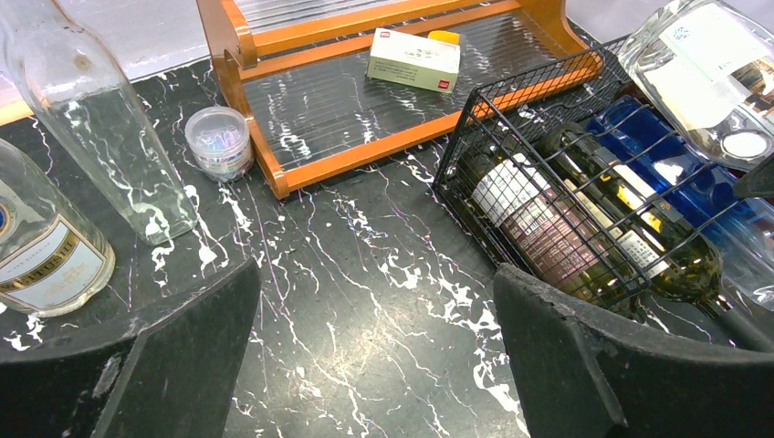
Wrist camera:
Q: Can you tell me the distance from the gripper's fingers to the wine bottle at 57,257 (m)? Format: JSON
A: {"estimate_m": 0.266}
